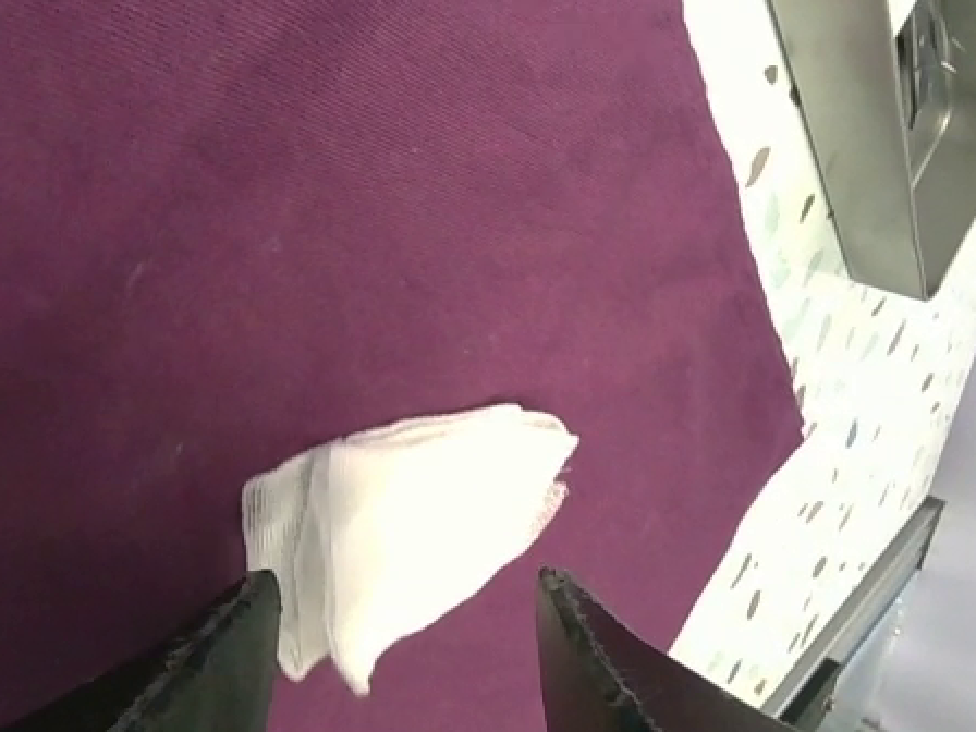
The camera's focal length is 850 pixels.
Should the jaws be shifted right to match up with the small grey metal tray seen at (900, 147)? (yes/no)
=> yes
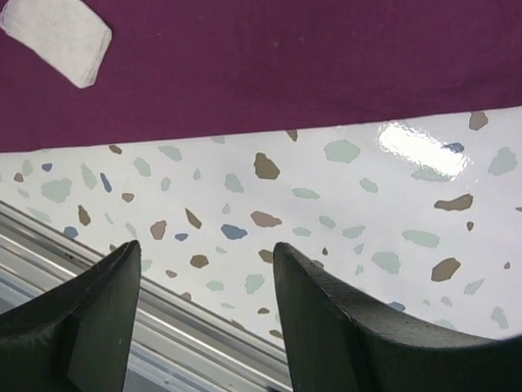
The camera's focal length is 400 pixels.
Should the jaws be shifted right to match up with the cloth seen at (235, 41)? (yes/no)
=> yes
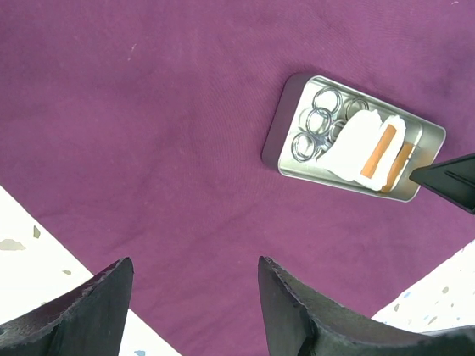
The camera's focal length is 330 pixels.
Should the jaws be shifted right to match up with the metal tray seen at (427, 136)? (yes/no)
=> yes
